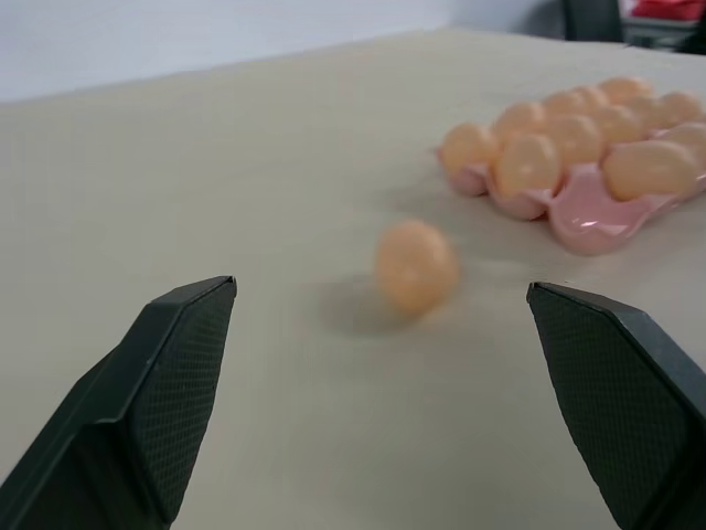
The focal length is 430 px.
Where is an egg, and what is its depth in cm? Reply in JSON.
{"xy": [651, 166], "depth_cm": 26.1}
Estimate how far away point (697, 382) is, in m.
0.061
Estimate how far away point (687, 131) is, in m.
0.273
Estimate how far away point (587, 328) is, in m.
0.078
